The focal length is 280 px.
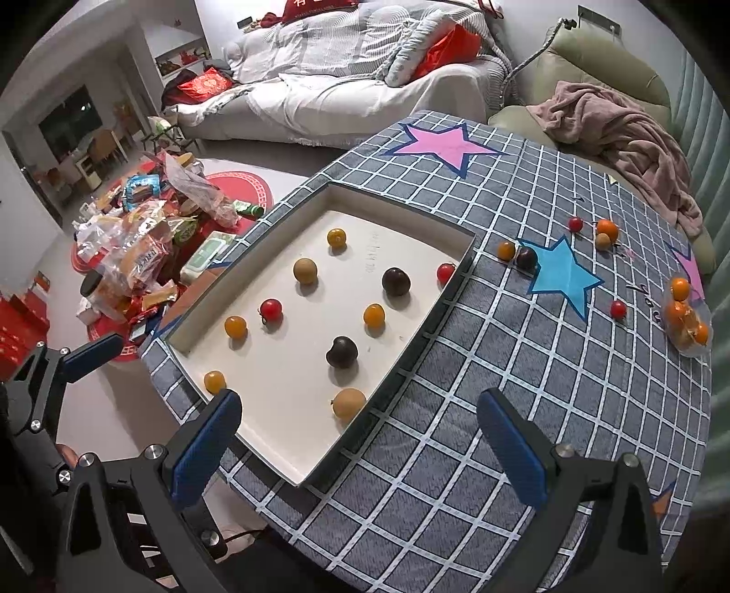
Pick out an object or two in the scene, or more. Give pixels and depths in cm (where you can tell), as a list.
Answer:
- blue star (564, 274): 27.1 cm
- tabletop (456, 456): 19.7 cm
- dark plum (526, 258): 27.1 cm
- lone red tomato (618, 308)
- brown longan (348, 403): 21.0 cm

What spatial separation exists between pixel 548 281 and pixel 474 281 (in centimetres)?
9.7

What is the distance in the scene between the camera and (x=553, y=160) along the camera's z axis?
0.407 meters

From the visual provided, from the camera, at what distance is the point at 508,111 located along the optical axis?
2.166 feet

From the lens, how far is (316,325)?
27.2 centimetres

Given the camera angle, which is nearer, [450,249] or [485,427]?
[485,427]

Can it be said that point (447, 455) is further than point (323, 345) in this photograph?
No

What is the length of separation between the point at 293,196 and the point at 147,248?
1.418ft

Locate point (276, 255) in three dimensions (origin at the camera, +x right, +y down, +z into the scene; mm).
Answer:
(-101, -70, 331)

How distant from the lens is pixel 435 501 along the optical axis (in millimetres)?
180

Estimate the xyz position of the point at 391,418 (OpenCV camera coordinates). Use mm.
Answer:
(27, 89, 222)

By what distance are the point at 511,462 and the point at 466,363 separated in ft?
0.563

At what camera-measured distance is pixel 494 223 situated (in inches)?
12.71

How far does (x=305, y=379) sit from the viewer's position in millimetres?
245

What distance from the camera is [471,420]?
211 millimetres

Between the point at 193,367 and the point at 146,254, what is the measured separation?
1.494ft

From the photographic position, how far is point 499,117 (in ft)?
2.140

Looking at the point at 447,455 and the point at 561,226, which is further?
the point at 561,226
